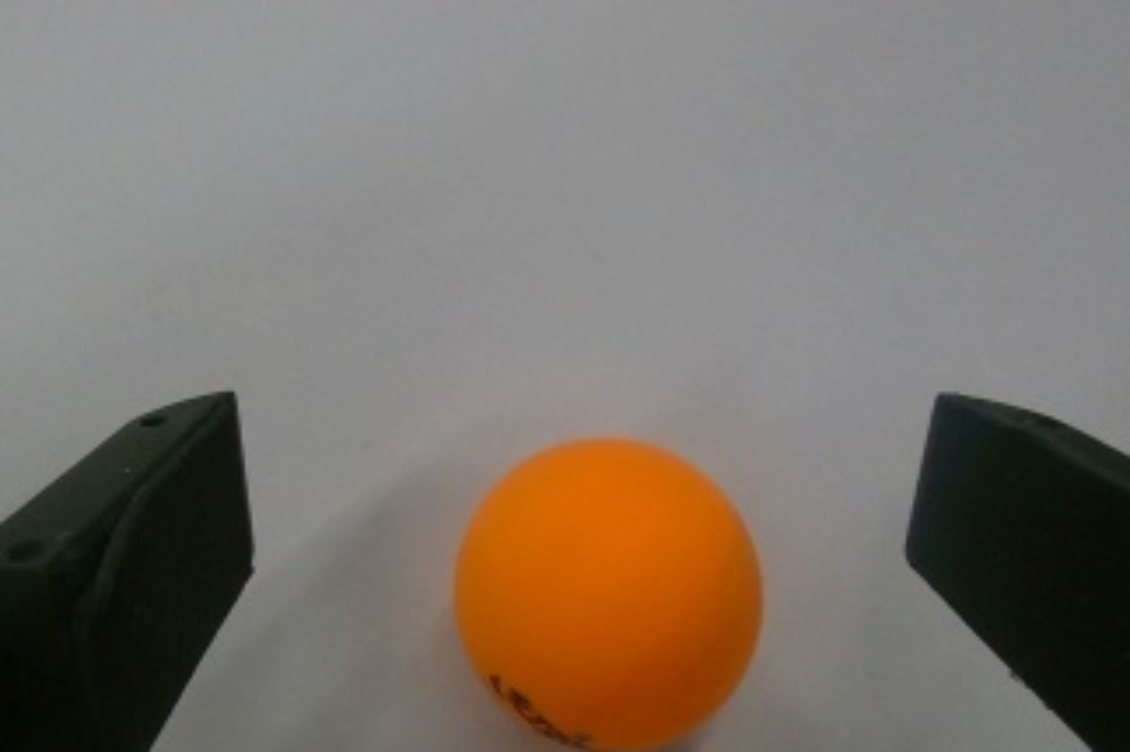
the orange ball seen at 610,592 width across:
3.8 cm.
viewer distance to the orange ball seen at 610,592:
8.6 cm.
